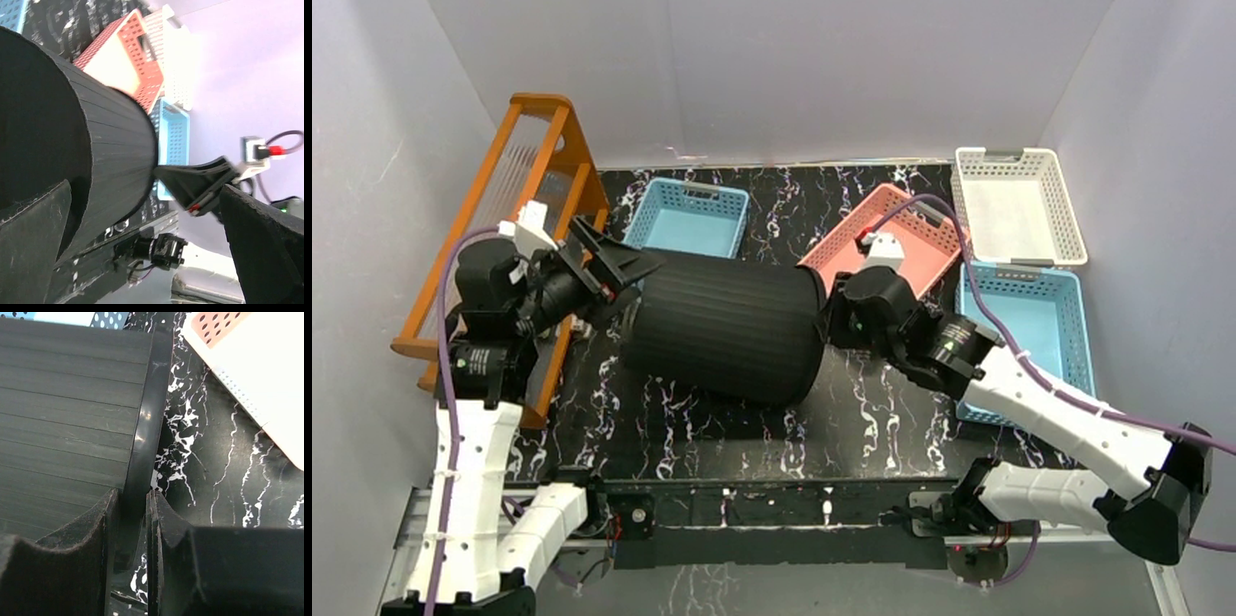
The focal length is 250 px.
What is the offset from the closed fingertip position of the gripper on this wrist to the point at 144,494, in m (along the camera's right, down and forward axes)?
(0.007, -0.001, -0.005)

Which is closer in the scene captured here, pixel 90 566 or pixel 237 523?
pixel 90 566

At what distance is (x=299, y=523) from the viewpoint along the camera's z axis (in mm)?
298

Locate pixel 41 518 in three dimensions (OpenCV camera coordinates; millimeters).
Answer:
(-69, 34, 153)

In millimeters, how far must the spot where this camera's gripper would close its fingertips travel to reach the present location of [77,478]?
35

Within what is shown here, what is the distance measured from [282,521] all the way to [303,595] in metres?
0.31

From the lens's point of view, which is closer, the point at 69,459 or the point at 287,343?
the point at 69,459

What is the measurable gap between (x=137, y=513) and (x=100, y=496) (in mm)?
25

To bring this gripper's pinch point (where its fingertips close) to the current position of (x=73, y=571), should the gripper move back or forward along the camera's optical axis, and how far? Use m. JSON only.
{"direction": "back", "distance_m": 0.098}

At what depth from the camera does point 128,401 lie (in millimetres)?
148

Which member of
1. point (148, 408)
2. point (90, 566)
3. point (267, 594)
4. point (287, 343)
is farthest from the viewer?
point (287, 343)

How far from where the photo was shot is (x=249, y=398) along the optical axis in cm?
24.6

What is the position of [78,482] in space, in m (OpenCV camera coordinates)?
(-0.044, 0.011, 0.149)

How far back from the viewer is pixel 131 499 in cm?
14.3

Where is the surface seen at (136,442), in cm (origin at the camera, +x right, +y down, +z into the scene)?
(-0.9, -1.2, 14.1)

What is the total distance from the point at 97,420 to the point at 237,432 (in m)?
0.23

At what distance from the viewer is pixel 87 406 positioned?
149mm

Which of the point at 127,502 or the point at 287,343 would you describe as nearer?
the point at 127,502

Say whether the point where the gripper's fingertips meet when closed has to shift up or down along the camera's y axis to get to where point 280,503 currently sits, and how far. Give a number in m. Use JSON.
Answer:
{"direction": "down", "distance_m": 0.030}

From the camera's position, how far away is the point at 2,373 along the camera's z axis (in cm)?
15.4

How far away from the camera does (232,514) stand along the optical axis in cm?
32.3

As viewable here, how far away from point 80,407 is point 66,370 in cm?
2.7

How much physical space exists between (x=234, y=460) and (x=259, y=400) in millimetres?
82

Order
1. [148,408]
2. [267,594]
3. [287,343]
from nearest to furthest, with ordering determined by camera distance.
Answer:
[267,594], [148,408], [287,343]

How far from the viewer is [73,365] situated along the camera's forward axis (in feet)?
0.50

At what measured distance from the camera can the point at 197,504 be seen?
0.34 meters

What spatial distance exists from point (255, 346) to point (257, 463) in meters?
0.15
